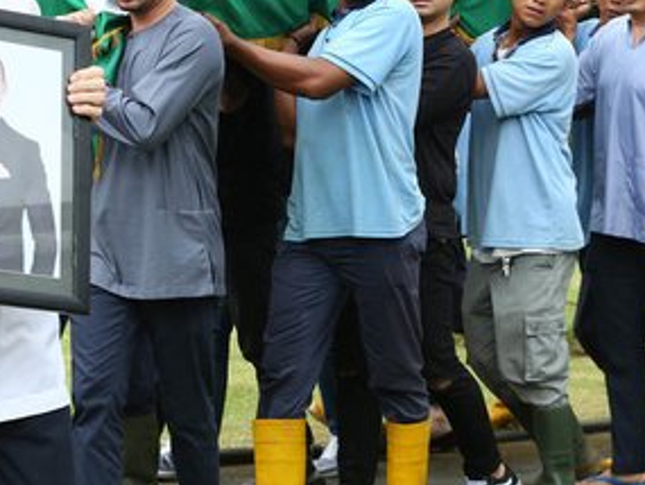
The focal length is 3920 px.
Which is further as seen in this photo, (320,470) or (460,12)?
(460,12)

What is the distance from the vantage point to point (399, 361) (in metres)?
13.3

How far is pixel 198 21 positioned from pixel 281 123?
175 cm

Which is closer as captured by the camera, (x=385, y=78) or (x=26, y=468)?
(x=26, y=468)

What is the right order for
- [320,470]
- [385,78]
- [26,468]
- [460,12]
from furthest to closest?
1. [460,12]
2. [320,470]
3. [385,78]
4. [26,468]

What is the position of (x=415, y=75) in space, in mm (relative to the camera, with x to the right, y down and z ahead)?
(315, -564, 13297)

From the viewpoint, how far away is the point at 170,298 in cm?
1218

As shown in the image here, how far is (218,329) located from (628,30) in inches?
76.8

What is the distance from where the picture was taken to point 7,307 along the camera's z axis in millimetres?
8020

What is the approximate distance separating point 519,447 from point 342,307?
12.9 feet

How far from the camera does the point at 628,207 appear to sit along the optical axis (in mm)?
14735

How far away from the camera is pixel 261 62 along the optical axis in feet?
41.3

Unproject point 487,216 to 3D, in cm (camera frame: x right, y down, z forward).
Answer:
(61, -10, 1457)

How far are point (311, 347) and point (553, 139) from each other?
1.70 m

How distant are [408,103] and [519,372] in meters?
1.70

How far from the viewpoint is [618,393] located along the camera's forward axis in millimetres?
15151

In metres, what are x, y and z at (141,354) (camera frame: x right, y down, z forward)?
(-0.59, 0.37, 12.77)

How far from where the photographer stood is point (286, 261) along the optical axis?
43.8ft

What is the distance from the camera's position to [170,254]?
39.9ft

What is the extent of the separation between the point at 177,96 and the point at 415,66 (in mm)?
1581

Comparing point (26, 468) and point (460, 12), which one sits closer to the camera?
point (26, 468)

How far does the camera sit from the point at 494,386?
49.0 feet

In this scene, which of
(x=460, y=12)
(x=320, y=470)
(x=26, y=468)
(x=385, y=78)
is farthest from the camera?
(x=460, y=12)
